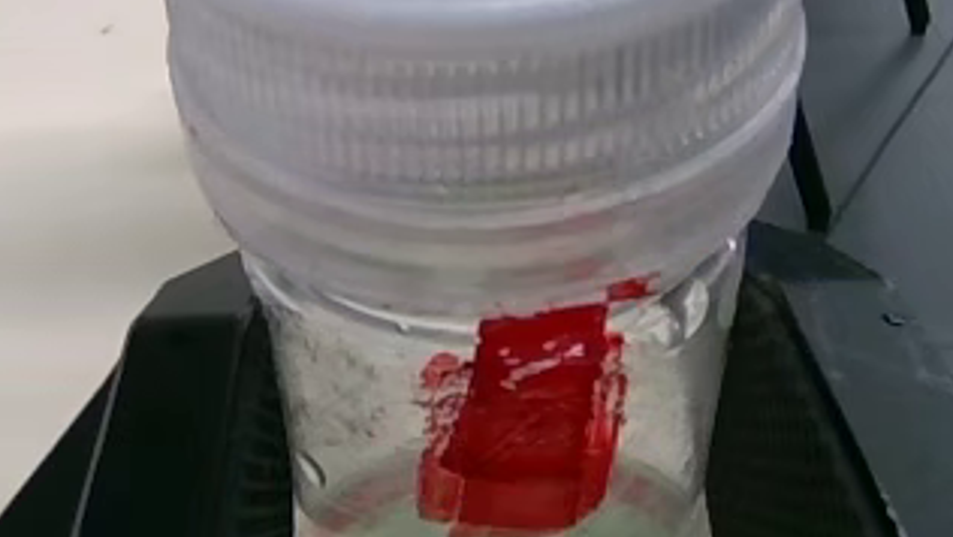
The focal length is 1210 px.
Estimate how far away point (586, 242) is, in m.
0.062
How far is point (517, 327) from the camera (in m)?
0.066
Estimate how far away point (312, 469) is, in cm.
8.1
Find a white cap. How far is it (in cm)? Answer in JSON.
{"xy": [487, 34], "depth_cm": 5.5}
